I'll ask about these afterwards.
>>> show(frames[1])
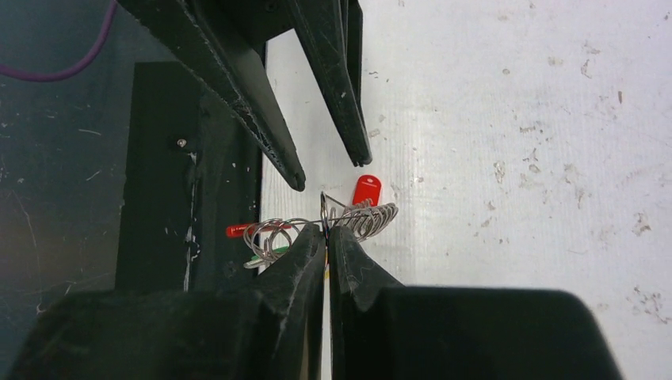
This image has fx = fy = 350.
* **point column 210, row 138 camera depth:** 34.0 cm
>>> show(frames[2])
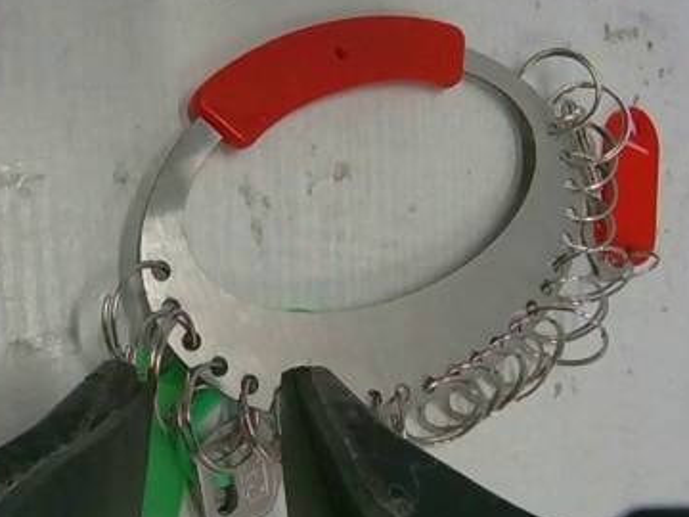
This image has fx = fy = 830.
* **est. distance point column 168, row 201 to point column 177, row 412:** 4.6 cm
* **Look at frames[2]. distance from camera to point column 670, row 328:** 27.2 cm
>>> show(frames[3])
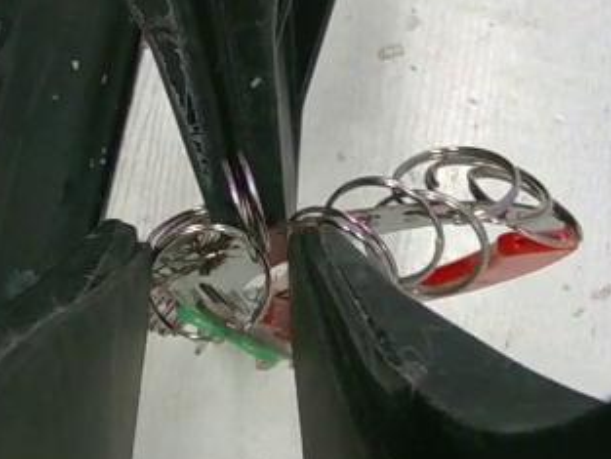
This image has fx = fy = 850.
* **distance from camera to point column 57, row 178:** 36.1 cm
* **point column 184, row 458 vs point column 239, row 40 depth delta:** 20.4 cm
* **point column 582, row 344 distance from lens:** 36.2 cm
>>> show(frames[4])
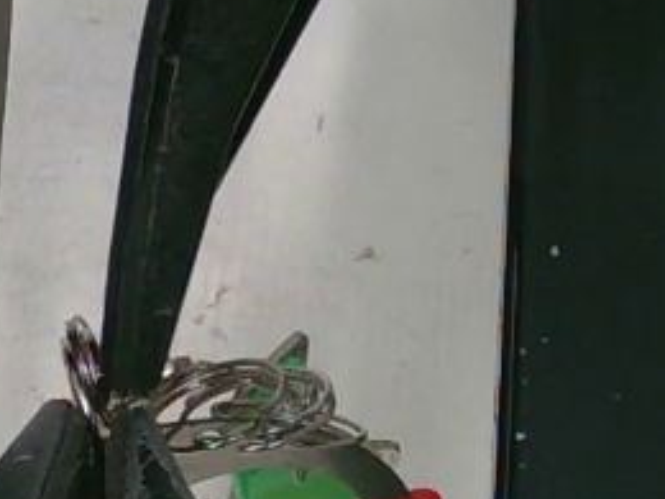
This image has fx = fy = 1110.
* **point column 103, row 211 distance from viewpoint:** 33.4 cm
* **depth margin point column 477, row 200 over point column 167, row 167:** 20.6 cm
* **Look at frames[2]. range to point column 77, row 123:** 17.2 cm
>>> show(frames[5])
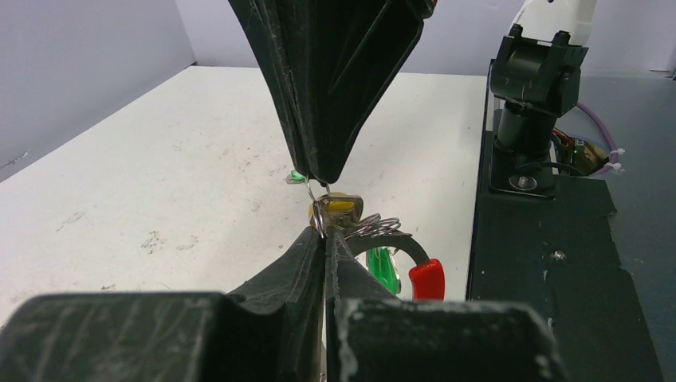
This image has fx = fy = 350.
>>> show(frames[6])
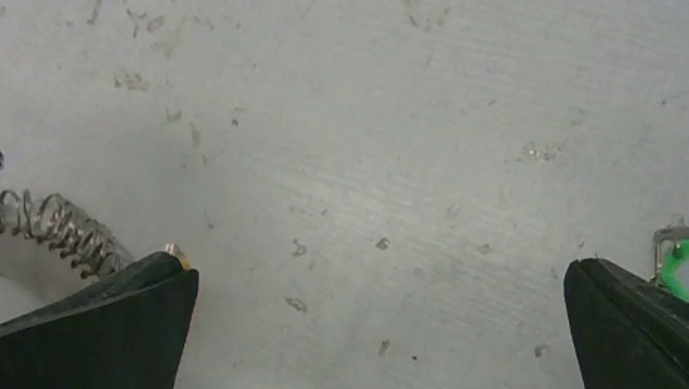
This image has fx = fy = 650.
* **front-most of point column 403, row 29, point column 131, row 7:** Point column 403, row 29
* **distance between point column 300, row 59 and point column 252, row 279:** 10.6 cm
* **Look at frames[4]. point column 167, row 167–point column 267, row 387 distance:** 5.4 cm
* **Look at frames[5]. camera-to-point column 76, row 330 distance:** 3.1 cm
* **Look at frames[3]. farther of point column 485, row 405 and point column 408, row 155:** Point column 408, row 155
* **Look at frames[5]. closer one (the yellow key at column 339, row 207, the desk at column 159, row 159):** The yellow key
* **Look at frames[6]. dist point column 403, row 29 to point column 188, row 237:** 13.9 cm
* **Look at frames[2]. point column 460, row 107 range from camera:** 23.1 cm
